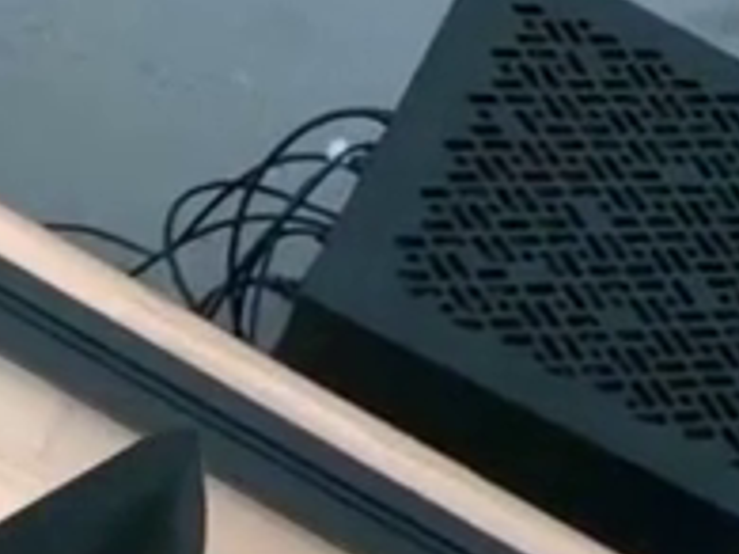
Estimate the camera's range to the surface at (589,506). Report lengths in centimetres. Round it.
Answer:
69 centimetres.
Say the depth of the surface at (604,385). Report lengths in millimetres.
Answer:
637 millimetres.
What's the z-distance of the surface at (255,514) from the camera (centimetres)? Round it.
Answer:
32 centimetres.
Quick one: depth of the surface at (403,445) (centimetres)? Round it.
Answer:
33 centimetres.
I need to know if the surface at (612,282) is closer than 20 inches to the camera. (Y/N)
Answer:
N.
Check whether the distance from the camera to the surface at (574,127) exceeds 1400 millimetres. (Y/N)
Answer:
N.
